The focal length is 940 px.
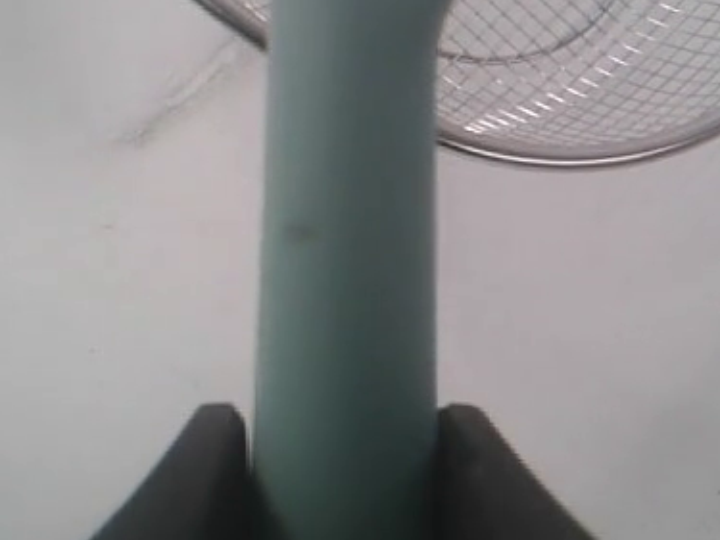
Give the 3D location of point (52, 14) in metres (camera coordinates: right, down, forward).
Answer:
(-0.097, -0.080, 0.293)

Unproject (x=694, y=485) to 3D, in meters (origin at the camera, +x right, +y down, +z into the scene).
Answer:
(0.106, 0.068, 0.311)

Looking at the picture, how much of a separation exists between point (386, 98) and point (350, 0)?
0.037ft

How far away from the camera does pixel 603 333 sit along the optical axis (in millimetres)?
311

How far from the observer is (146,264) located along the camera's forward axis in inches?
11.49

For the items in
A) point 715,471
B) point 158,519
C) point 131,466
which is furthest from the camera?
point 715,471

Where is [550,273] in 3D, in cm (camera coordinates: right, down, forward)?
(6.2, 0.1, 31.0)

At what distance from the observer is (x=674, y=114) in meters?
0.261

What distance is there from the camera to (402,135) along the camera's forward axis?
104 mm

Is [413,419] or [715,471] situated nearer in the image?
[413,419]

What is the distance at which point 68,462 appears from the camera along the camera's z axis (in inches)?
11.19

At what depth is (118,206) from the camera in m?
0.292

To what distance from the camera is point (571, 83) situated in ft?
1.026

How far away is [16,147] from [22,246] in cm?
3.1

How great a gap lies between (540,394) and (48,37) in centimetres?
19.2

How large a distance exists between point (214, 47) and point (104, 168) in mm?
52

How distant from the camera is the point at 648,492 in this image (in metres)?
0.308

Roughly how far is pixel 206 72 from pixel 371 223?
21.1cm

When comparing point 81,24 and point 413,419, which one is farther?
point 81,24

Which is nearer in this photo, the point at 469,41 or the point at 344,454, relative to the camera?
the point at 344,454

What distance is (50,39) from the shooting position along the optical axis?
0.293m

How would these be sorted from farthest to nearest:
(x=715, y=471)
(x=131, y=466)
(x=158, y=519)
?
(x=715, y=471)
(x=131, y=466)
(x=158, y=519)

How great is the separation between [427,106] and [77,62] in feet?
0.704
